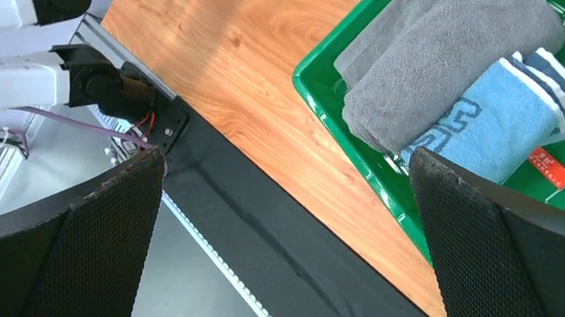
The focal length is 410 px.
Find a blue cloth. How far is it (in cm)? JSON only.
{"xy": [505, 116], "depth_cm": 30.2}
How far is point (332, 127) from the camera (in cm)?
39.2
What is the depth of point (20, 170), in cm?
81.3
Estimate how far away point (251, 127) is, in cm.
52.5
